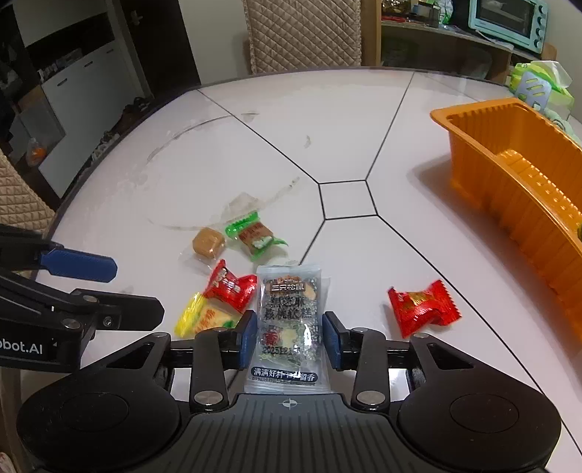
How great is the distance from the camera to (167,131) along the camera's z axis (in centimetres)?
37.3

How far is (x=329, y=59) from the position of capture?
3.007 feet

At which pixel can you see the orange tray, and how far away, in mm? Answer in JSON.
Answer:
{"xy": [512, 180], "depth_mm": 148}

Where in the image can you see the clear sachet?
(288,321)

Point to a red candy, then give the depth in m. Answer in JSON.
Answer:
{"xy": [230, 287], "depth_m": 0.177}

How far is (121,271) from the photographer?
219 mm

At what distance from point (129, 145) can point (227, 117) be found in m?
0.167

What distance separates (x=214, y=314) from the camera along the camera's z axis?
0.581 feet

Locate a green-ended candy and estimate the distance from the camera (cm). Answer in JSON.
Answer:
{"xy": [254, 235], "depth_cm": 20.4}

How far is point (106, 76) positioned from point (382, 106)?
273.2cm

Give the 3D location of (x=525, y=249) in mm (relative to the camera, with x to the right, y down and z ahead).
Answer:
(203, 8, 176)

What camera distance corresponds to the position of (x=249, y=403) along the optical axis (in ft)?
0.177

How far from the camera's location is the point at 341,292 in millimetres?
187

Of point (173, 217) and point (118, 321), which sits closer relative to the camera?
point (118, 321)

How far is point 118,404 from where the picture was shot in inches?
1.77

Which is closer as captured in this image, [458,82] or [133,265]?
[133,265]

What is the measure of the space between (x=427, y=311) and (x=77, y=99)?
101.39 inches

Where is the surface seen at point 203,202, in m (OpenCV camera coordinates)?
(-0.085, -0.034, 0.259)

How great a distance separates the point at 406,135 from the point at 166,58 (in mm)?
2871

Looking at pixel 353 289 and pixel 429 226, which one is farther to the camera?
pixel 429 226

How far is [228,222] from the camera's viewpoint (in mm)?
237

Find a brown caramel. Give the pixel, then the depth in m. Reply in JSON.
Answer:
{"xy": [208, 242], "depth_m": 0.208}

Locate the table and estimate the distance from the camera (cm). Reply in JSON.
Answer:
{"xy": [327, 124], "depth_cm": 32.5}
